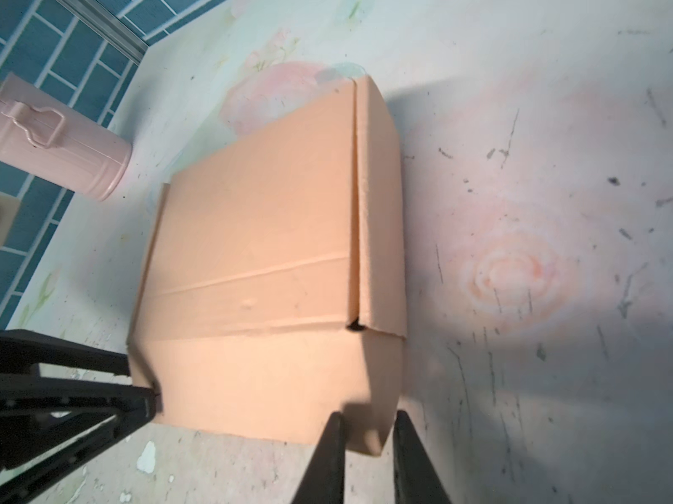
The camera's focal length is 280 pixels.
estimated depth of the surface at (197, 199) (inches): 7.0
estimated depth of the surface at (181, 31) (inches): 19.9
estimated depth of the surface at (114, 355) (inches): 7.0
